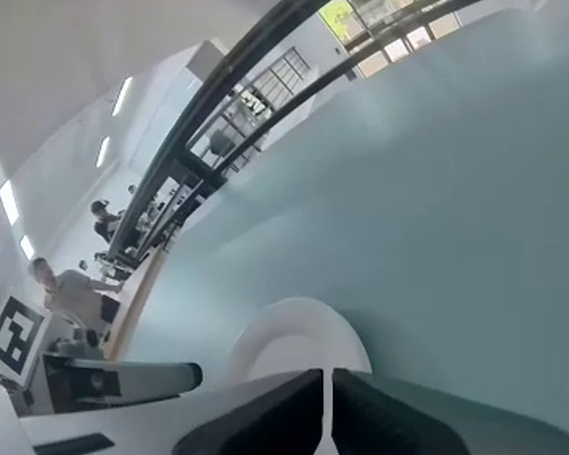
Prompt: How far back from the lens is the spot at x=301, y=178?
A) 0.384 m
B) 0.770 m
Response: A

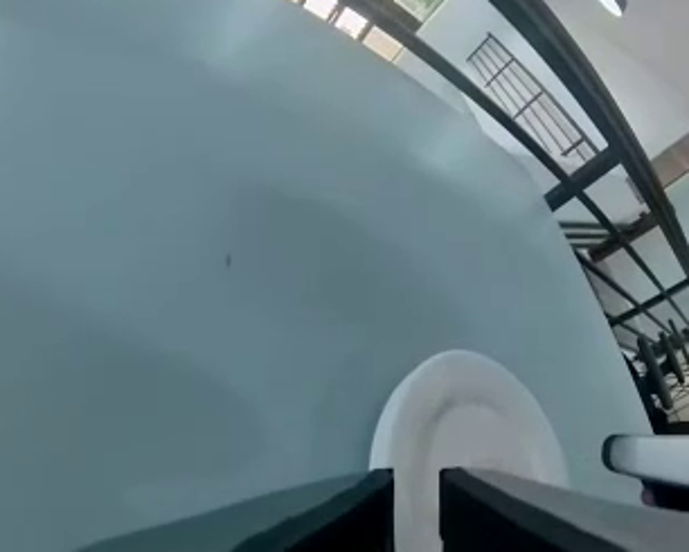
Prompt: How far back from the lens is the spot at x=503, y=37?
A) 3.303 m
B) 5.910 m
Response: B

